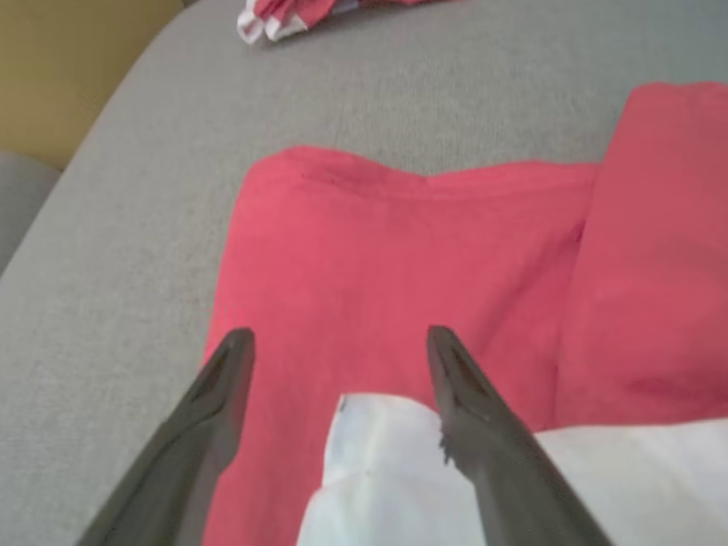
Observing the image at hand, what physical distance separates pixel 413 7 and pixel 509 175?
18.0 centimetres

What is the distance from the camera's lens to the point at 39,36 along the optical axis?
419 millimetres

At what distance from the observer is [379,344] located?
13.6 centimetres

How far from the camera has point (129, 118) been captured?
314 millimetres

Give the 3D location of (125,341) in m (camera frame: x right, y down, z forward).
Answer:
(-0.101, 0.029, 0.175)

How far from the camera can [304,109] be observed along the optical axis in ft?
0.81

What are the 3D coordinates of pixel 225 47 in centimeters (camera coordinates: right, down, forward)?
(-10.4, -17.0, 33.1)

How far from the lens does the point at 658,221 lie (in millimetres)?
135

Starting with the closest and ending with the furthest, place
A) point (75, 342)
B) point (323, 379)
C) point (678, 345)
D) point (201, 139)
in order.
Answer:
point (678, 345) < point (323, 379) < point (75, 342) < point (201, 139)

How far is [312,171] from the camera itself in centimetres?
16.4

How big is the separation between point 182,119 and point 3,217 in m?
0.25

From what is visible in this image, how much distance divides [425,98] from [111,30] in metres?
0.44

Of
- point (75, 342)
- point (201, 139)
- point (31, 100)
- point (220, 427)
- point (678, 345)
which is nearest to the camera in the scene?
point (220, 427)

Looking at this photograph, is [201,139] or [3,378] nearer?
[3,378]

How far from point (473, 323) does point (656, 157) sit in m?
0.09

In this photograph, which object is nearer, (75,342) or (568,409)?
(568,409)

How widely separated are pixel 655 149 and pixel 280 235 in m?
0.14

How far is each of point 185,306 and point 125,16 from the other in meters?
0.49

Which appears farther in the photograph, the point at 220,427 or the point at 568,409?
the point at 568,409

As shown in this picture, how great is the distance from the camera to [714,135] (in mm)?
161

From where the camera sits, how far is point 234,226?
0.16m

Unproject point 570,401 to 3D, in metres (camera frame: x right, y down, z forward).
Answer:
(0.055, 0.034, 0.116)

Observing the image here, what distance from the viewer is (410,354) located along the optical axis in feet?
0.44
